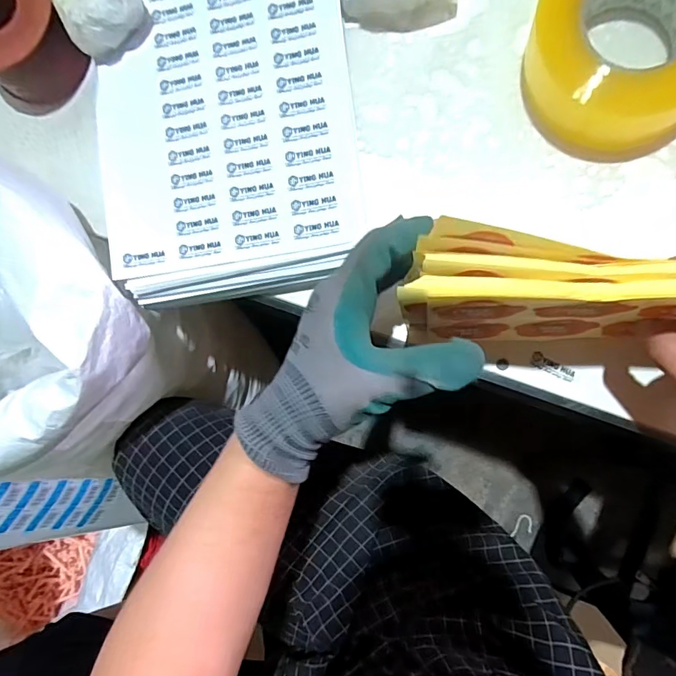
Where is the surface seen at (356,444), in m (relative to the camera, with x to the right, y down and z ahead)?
(0.037, 0.208, 0.842)

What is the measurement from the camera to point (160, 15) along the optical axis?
1.371 feet

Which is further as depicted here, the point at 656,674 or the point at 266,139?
the point at 656,674

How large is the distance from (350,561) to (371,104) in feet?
1.30

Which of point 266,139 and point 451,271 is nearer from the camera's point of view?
point 451,271

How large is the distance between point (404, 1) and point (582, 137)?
0.18 m

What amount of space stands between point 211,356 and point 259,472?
0.32 meters

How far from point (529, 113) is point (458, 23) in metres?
0.10

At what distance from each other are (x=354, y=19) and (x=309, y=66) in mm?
75

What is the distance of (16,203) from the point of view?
1.245 feet

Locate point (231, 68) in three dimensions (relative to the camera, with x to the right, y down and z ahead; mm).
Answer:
(-81, -204, 399)

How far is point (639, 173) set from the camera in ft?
1.20

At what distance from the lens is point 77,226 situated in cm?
40.5

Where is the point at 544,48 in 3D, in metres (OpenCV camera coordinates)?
(0.149, -0.202, 0.357)

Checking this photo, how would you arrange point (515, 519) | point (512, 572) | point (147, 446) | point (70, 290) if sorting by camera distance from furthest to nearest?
point (515, 519) > point (147, 446) > point (512, 572) > point (70, 290)

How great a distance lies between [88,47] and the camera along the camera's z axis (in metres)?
0.41

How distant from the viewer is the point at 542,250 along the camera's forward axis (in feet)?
0.80

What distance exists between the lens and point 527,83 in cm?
38.7

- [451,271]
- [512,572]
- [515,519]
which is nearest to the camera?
[451,271]

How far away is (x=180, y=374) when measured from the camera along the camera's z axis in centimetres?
51.0

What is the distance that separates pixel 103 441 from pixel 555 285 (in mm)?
441

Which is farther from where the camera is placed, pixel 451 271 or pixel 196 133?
pixel 196 133

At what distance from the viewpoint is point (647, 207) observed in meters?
0.36
